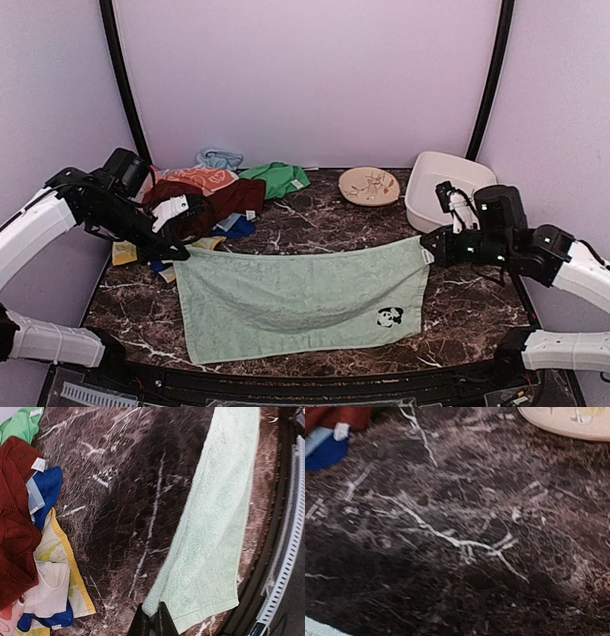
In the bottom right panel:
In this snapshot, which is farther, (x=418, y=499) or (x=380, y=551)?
(x=418, y=499)

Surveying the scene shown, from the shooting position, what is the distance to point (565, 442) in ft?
1.210

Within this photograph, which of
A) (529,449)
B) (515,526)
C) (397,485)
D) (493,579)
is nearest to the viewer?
(493,579)

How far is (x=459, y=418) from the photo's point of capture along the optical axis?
1.462ft

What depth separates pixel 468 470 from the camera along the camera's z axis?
0.385 metres

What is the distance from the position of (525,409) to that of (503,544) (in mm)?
191

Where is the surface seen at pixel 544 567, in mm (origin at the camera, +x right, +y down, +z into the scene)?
(85, 43, 292)

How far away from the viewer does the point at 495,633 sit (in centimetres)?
27.1

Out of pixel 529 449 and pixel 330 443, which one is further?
pixel 330 443

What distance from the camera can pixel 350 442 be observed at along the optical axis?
1.618 feet

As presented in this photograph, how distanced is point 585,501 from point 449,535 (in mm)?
154

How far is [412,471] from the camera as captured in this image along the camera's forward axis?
0.412m

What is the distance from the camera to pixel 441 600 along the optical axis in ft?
0.997

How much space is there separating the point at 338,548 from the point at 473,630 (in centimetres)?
20.7

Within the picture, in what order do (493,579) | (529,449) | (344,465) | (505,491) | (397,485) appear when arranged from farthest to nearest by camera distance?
(344,465) > (397,485) > (529,449) > (505,491) > (493,579)

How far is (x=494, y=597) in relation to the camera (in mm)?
290

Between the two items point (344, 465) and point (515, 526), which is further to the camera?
point (344, 465)

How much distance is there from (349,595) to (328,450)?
0.268 m

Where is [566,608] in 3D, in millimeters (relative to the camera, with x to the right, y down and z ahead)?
(99, 78, 265)

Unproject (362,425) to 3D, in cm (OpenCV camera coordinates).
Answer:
(-15.6, -15.9, 48.5)

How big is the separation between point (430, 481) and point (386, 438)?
5.27 inches

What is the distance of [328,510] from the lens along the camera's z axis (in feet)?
1.381

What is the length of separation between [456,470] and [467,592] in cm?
16.2
